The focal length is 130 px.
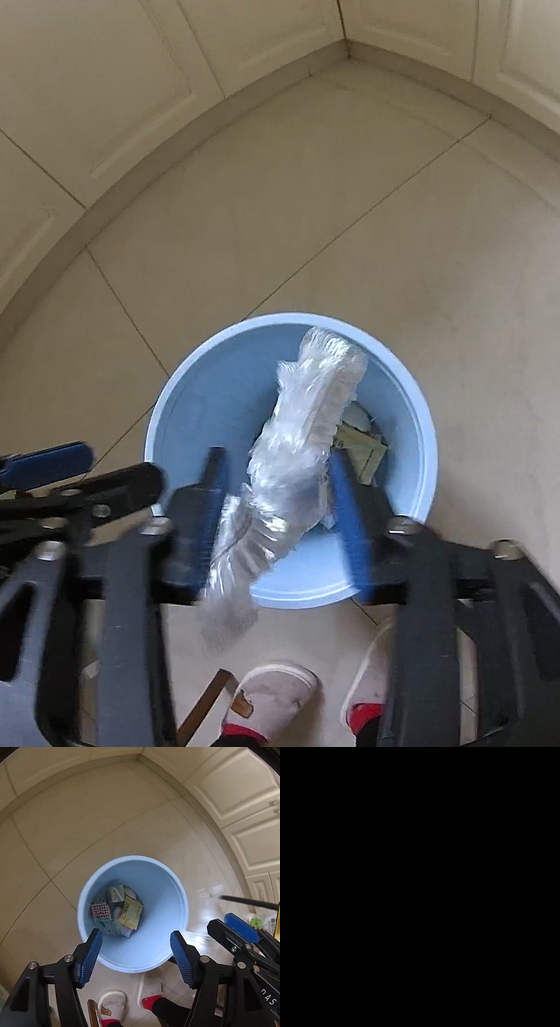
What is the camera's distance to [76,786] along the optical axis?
53.5 centimetres

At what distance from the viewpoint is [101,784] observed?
1.892 feet

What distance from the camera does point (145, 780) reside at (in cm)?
67.4

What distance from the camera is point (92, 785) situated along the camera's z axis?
1.839ft
